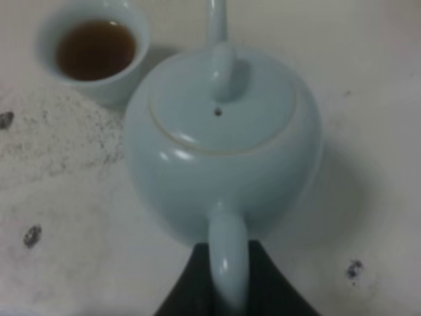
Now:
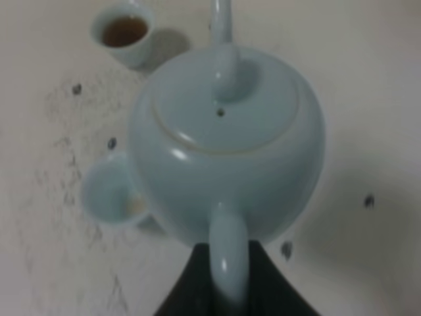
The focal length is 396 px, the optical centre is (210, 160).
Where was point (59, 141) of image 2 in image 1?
out of view
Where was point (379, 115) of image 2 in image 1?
out of view
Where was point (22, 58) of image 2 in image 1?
out of view
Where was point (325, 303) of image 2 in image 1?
out of view
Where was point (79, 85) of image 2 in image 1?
[10, 113]
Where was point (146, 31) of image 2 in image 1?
[132, 58]
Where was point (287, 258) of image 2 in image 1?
out of view
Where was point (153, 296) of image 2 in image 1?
out of view
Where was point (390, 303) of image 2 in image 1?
out of view
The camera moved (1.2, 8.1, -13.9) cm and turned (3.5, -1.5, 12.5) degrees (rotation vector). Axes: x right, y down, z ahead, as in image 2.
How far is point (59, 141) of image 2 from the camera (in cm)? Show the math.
Same point in image 1: out of view, so can't triangulate
Depth ≈ 34.1 cm
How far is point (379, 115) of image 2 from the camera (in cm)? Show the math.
Same point in image 1: out of view, so can't triangulate
Depth ≈ 31.9 cm
